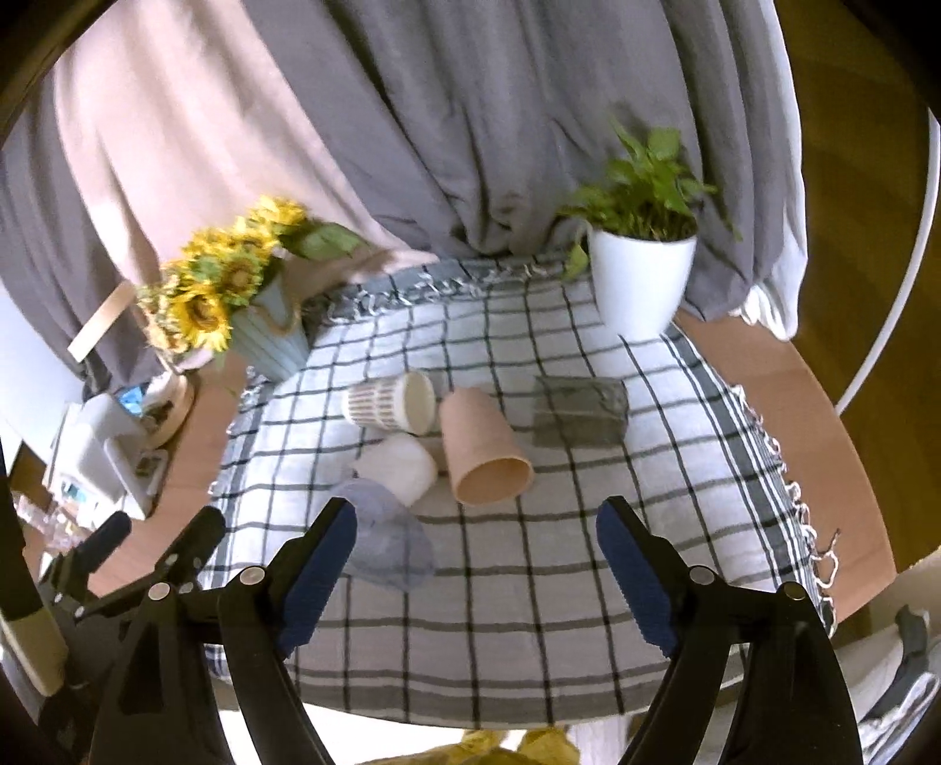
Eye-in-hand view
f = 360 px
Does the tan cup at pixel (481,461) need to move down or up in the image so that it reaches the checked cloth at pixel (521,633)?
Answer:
Down.
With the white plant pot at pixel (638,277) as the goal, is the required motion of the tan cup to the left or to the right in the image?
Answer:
Right.
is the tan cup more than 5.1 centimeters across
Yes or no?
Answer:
Yes.
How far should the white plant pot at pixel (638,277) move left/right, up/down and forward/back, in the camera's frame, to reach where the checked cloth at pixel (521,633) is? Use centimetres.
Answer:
14.9 centimeters to the left / 33.7 centimeters down / 10.9 centimeters back.
